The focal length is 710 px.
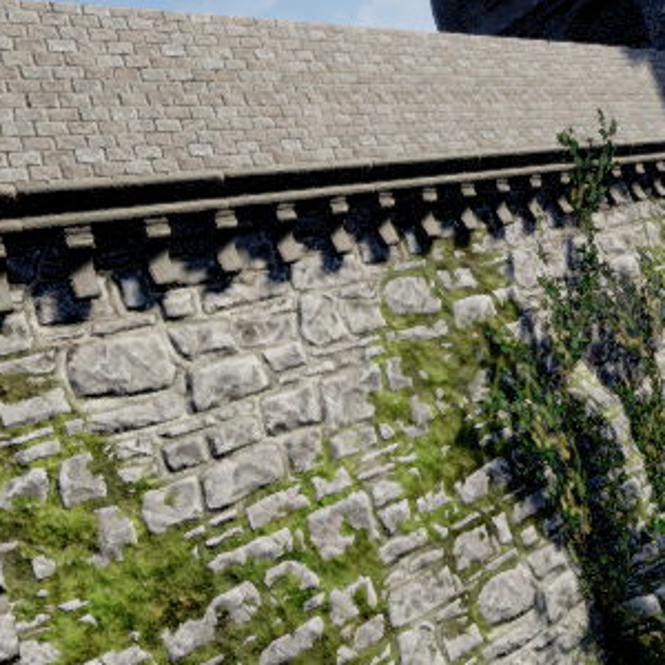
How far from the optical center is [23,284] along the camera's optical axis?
8537 mm

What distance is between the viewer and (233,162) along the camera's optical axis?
9.87 meters

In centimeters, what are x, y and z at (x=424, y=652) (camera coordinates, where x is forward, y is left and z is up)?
(1063, -134, -452)

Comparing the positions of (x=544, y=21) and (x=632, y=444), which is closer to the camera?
(x=632, y=444)

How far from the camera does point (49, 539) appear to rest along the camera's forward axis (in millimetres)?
8228

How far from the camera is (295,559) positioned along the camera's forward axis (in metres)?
9.81

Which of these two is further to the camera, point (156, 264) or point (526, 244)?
point (526, 244)

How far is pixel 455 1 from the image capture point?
24.7 meters

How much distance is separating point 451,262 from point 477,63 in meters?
4.18

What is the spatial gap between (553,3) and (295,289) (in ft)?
55.4

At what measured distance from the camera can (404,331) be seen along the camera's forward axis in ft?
38.1

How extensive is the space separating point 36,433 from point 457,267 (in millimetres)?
7423

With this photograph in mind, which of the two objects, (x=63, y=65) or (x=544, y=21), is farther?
(x=544, y=21)

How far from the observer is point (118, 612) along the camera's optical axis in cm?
848

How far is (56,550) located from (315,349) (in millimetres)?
4259

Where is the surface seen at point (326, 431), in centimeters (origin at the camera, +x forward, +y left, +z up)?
(1044, 6, -137)

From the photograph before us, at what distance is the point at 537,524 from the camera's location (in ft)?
40.7

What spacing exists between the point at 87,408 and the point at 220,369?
70.5 inches

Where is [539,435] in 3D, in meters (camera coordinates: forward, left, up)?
(12.31, -3.59, -1.71)

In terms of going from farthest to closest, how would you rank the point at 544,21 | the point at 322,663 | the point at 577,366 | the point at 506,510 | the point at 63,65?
the point at 544,21 → the point at 577,366 → the point at 506,510 → the point at 322,663 → the point at 63,65

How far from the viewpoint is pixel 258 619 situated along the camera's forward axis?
30.7 feet

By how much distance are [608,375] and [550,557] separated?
4003mm

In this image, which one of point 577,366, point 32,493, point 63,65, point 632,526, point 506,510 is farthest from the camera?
point 577,366
